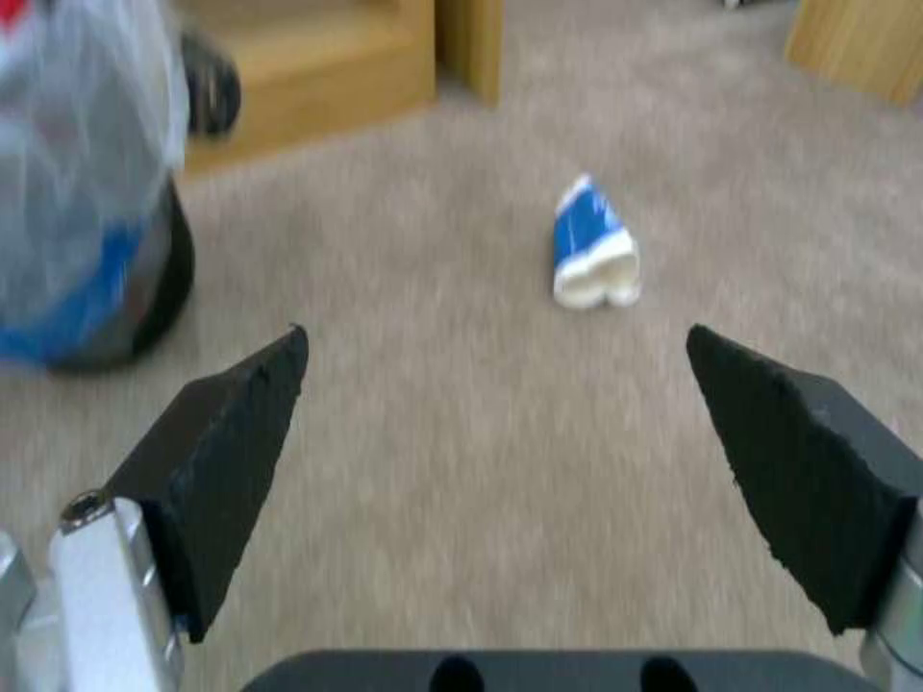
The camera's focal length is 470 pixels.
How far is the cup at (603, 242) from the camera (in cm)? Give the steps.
Actual size ≈ 9.9 cm
Endpoints: (553, 242), (636, 242)
Size in the image = 636 − 553 = 83 px
Depth = focal length × actual size / size in the image = 470 × 9.9 / 83 = 56.1 cm
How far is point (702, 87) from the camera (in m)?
0.948
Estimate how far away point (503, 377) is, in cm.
51.4
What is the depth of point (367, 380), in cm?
51.0
